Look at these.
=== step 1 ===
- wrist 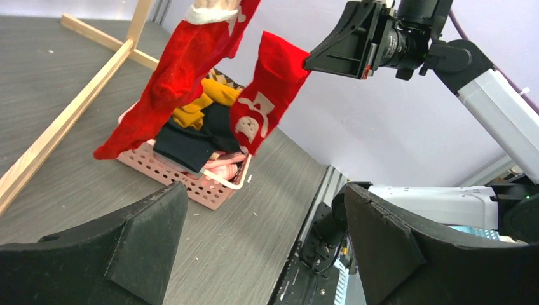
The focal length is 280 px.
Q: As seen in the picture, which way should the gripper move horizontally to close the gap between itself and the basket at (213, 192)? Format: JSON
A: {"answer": "left"}
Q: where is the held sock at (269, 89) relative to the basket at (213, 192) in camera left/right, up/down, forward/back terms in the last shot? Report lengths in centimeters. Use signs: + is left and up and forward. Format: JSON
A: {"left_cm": -9.3, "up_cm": 15.6, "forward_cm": -6.2}
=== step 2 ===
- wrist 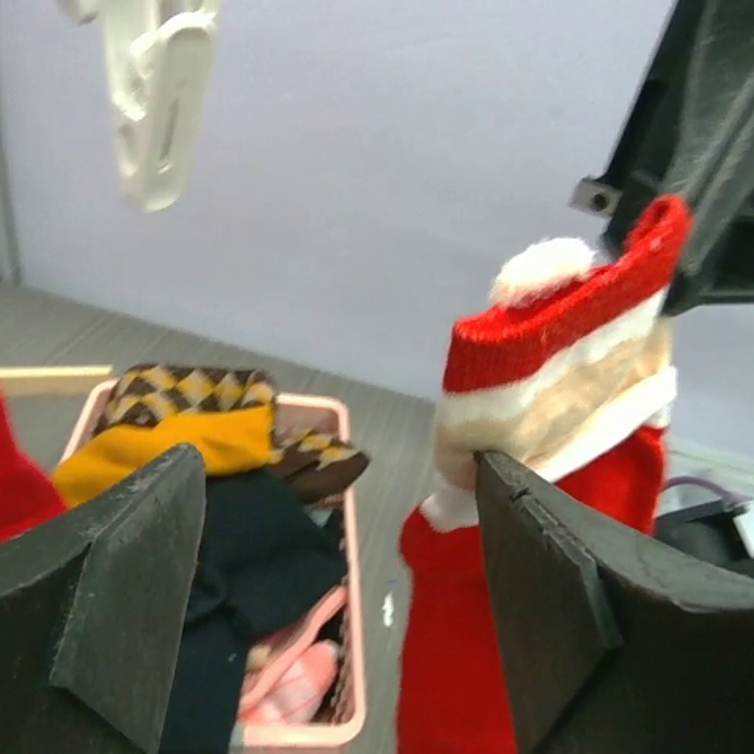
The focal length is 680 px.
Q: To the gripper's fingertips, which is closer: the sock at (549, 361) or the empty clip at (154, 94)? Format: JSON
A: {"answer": "sock"}
